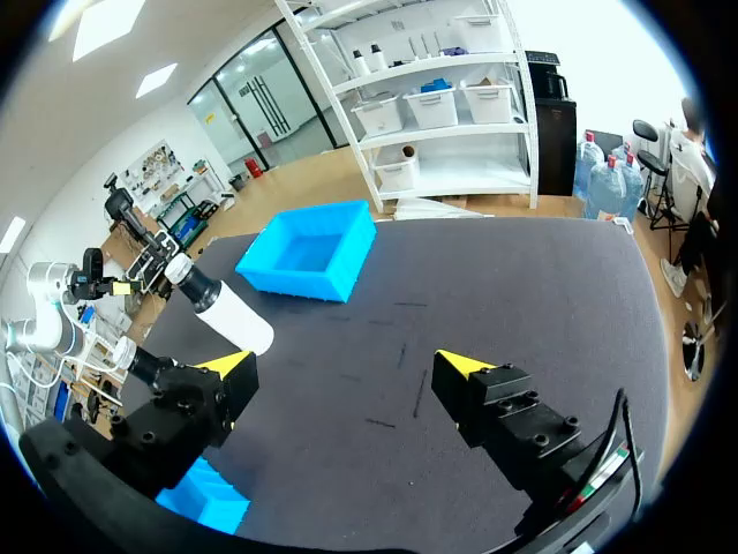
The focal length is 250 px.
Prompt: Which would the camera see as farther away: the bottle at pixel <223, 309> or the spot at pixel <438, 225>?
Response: spot at pixel <438, 225>

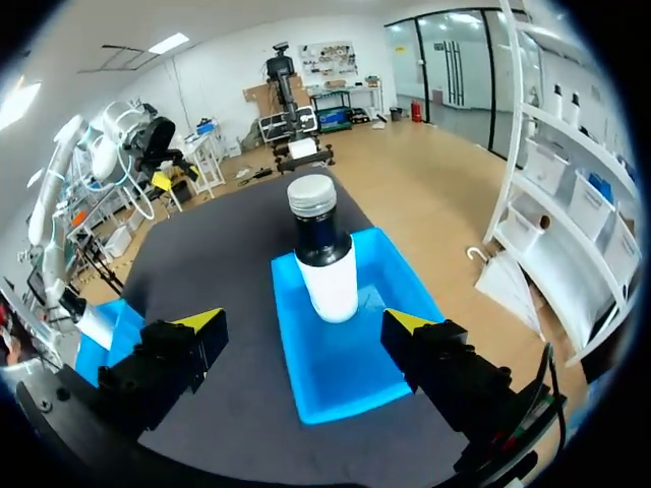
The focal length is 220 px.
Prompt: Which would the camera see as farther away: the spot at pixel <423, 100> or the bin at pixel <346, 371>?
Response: spot at pixel <423, 100>

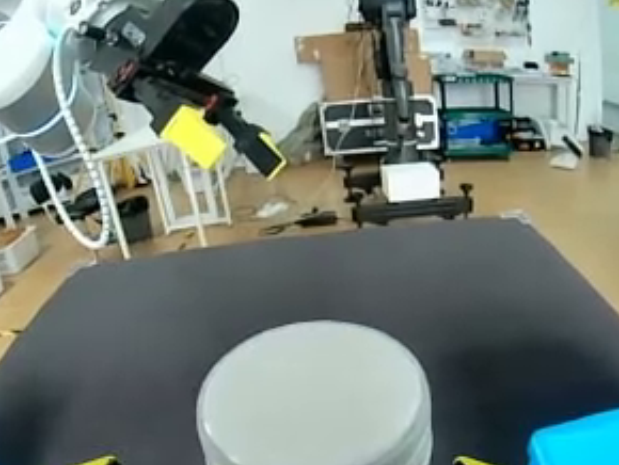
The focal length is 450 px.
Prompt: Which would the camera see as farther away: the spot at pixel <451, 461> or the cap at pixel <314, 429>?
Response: spot at pixel <451, 461>

